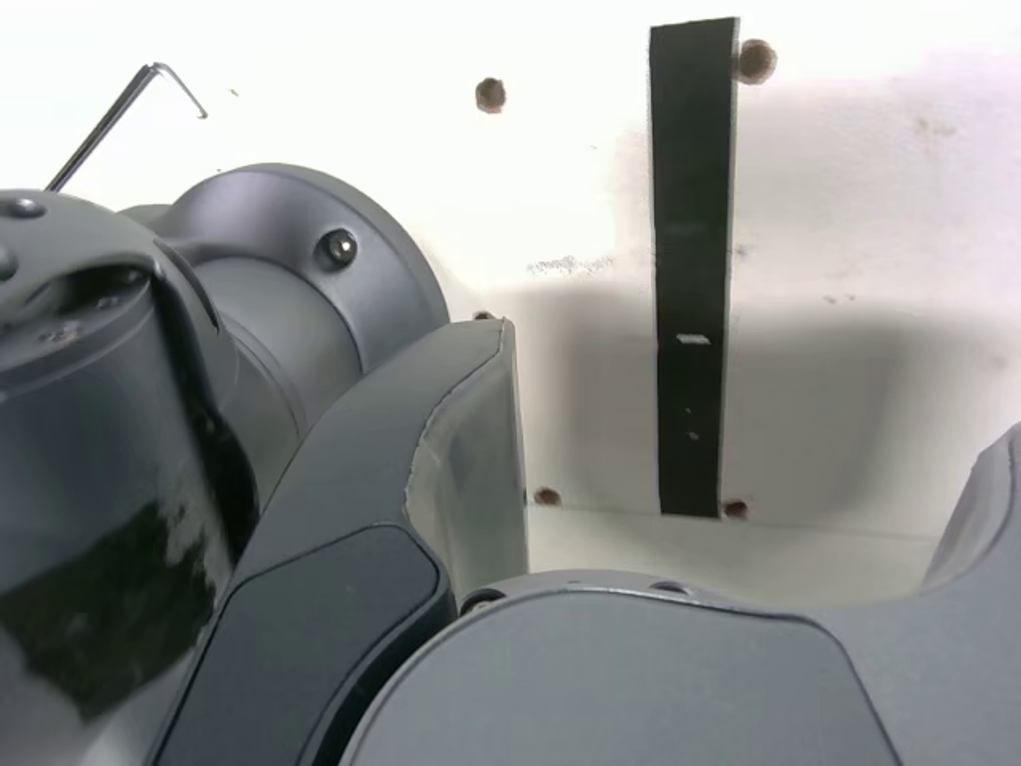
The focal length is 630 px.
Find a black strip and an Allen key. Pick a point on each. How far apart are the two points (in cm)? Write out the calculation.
Black strip: pixel (693, 270), depth ≈ 17.1 cm
Allen key: pixel (115, 110), depth ≈ 19.1 cm
Offset in the image plane ≈ 18.1 cm
Depth offset = 19.1 - 17.1 = 2.0 cm
Total distance = √(offset in the image plane² + depth offset²) = √(18.1² + 2.0²) = 18.2 cm
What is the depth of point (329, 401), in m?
0.173
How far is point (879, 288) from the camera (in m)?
0.161
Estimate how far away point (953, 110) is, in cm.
13.8
